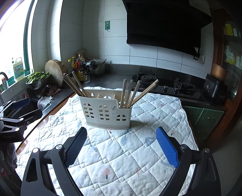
Is it more than 50 cm from the camera to the holder at (107, 110)?
A: No
B: Yes
A
Is it more than 30 cm from the camera to the point at (200, 106)?
A: No
B: Yes
B
Is it more than 200 cm from the camera to the point at (69, 48)?
A: Yes
B: No
B
Is it more than 40 cm from the camera to the point at (190, 84)?
A: No
B: Yes
B
